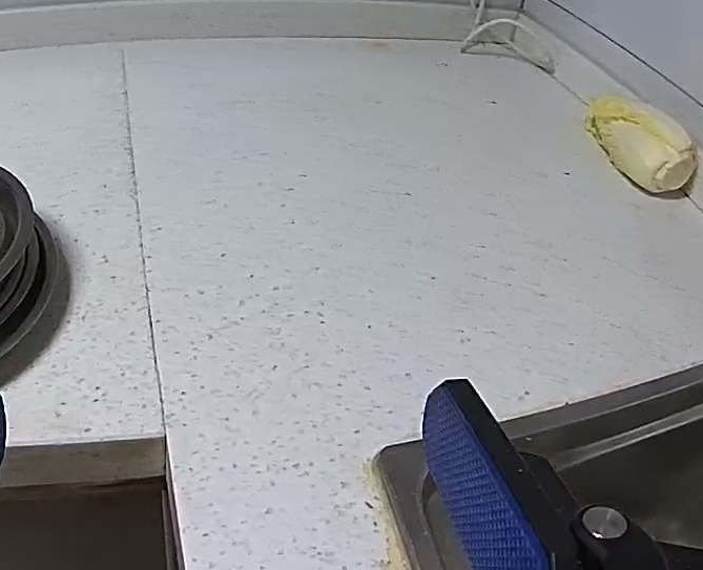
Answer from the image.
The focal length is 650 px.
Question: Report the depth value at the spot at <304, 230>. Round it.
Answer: 0.47 m.

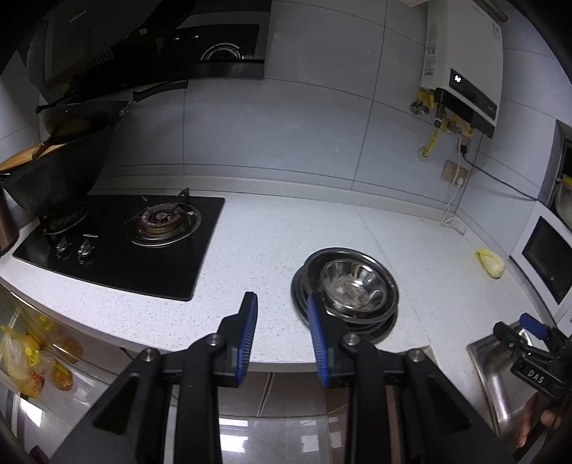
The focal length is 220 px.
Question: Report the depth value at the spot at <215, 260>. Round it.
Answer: 0.43 m.

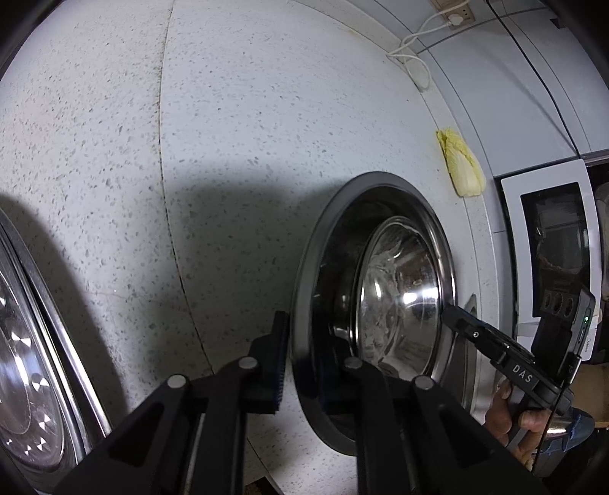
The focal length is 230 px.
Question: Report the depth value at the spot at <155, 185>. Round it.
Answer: 0.10 m.

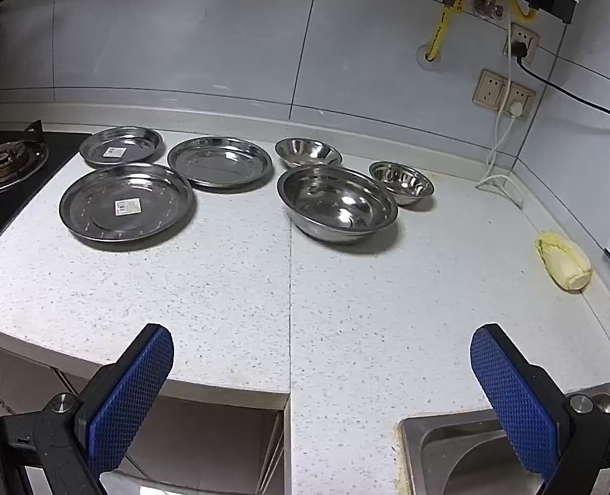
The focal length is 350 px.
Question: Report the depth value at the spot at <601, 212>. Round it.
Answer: 0.48 m.

